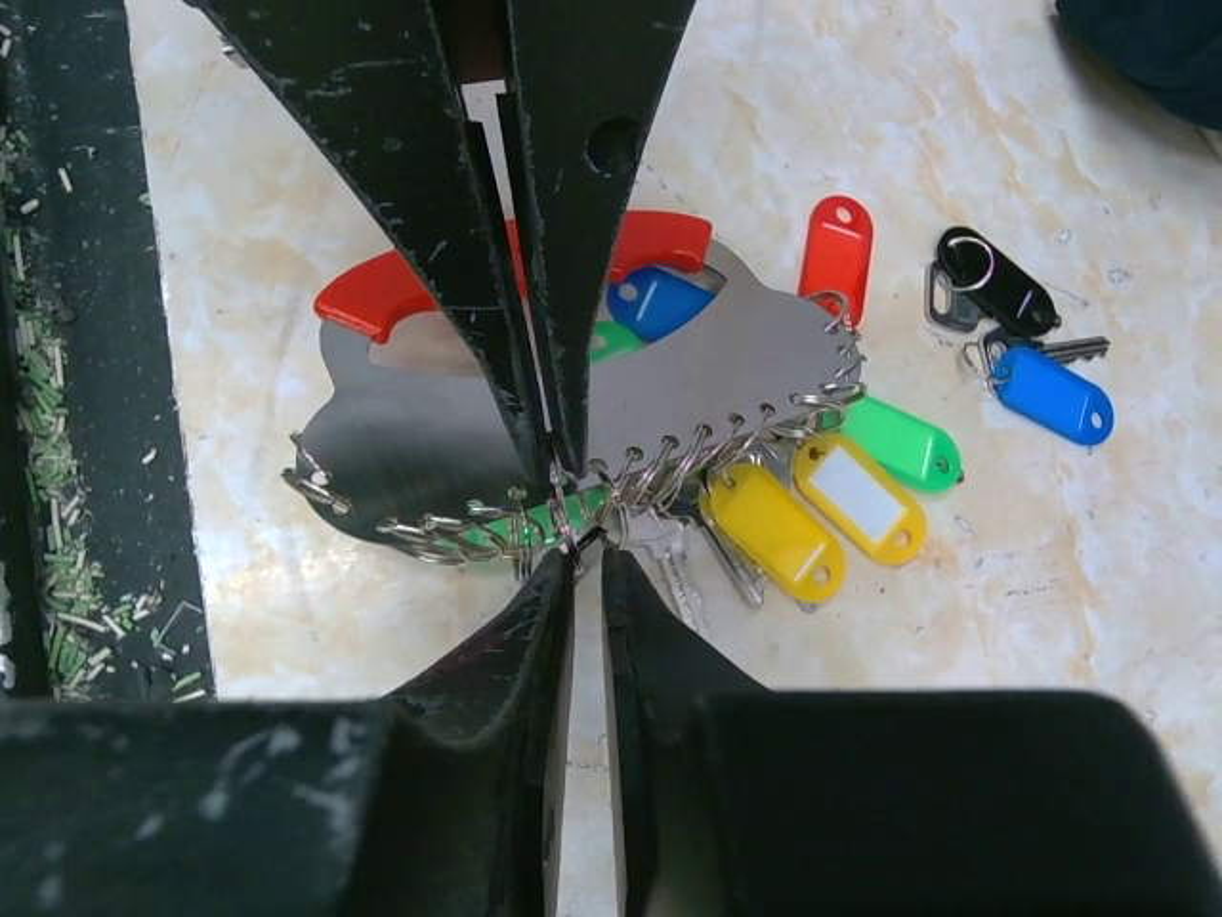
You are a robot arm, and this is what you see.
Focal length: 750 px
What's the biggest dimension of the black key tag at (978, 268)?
5.0 cm
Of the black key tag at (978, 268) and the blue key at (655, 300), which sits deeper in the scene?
The black key tag
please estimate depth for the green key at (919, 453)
23.1 cm
